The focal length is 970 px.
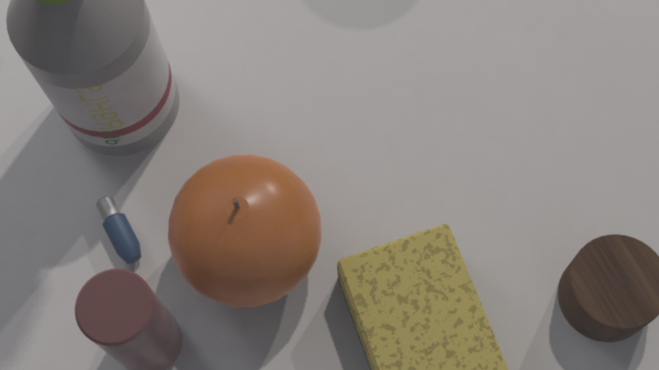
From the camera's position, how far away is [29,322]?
0.522 meters

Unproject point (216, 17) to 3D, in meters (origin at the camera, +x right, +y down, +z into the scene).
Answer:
(-0.068, -0.102, 0.586)

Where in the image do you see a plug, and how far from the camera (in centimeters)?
(119, 230), 52.5 centimeters

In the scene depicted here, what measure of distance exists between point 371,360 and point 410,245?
0.063 metres

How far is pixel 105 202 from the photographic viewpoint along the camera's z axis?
20.96 inches

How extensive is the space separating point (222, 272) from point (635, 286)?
0.681 ft

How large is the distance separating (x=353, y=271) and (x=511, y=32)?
0.185 m

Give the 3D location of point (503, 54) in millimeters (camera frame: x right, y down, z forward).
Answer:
(103, -78, 572)

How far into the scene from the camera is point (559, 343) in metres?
0.511

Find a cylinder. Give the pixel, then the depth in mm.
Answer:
(128, 321), 437 mm

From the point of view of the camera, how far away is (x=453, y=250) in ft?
1.634

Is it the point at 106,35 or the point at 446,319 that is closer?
the point at 106,35

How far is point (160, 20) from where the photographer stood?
0.585 meters

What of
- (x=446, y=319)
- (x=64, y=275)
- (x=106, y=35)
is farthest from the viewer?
(x=64, y=275)

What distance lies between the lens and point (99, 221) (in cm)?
54.1

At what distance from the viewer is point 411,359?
0.479m

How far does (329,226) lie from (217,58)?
0.411ft

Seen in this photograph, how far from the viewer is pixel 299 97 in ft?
1.855
